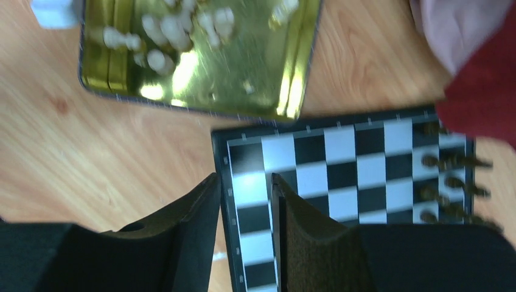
**Question:** Should the end effector go left or right so it's aligned with the small cream pawn at (160, 62)?
**Answer:** left

**Question:** so is the board at (344, 158) left of the tool tip or what
**Answer:** no

**Question:** Tell me the distance from the viewpoint to the gold tin at (241, 80). Roughly is fine.
**Answer:** 25 cm

**Question:** Quick one: lateral offset from the jaws to the dark red garment at (477, 109)? Roughly is fine.
**Answer:** right by 15 cm

**Question:** Hey, is the hand aimed at the gold tin at (241, 80) to within about 5 cm?
**Answer:** yes

**Question:** What is the depth gap between the gripper fingertips and the board at (344, 158), along the approach direction only? Roughly is fine.
**Answer:** 8 cm

**Question:** How far must the end effector move forward until its tips are level with the dark red garment at (477, 109)? Roughly is fine.
**Answer:** 4 cm

